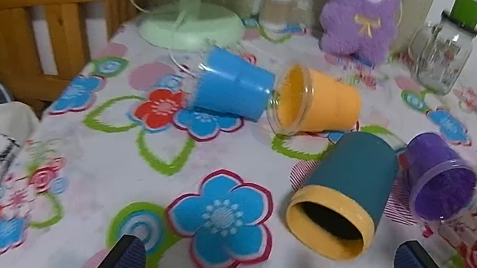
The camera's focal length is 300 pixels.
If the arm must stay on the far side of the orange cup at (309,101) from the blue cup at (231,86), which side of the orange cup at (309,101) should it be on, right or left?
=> Right.
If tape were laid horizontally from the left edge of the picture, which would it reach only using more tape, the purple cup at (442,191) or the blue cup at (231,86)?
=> The purple cup.
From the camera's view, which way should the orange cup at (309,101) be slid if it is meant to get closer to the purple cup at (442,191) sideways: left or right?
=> Right.
